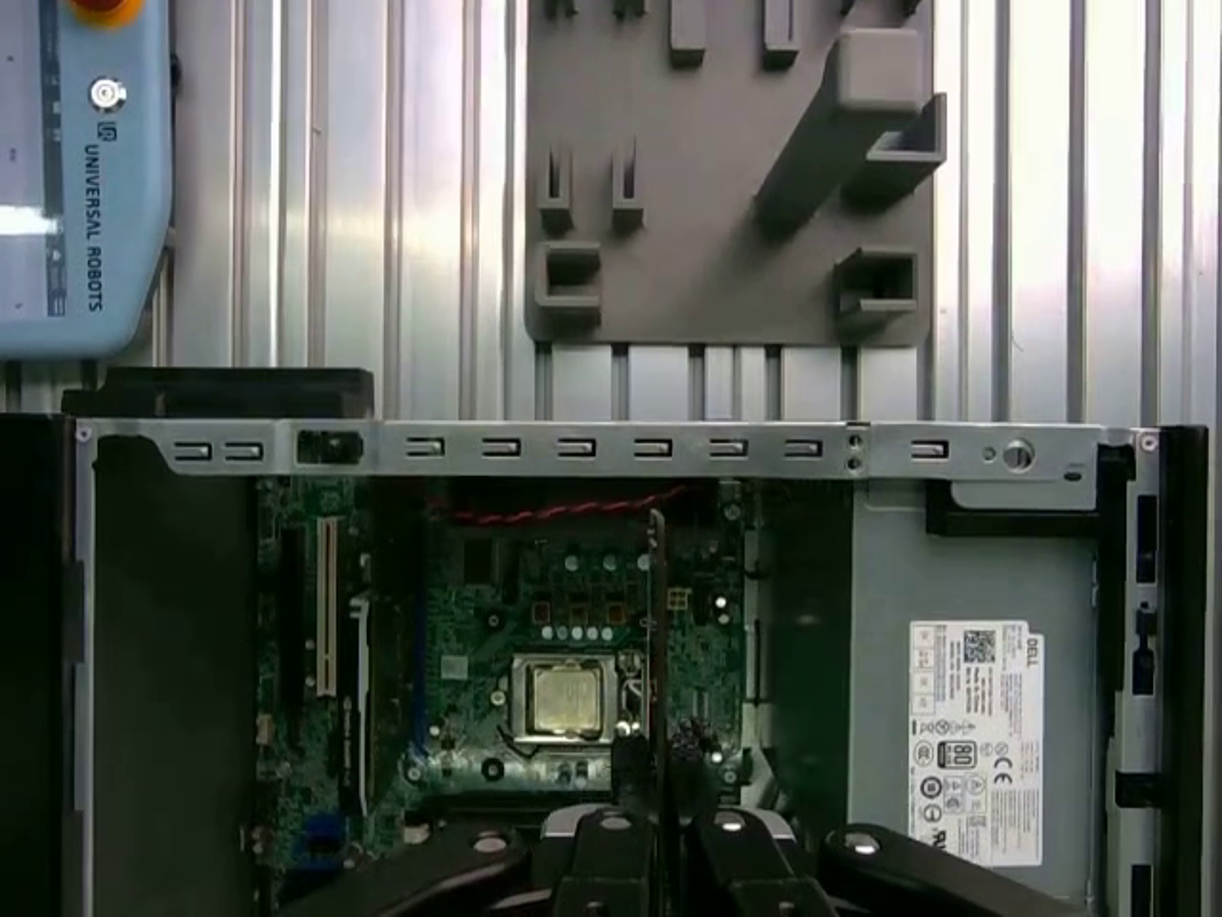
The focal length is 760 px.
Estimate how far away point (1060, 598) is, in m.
0.24
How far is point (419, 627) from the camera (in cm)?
36.5
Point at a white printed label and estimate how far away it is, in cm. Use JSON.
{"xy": [974, 734], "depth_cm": 23.6}
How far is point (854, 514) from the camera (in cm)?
23.6
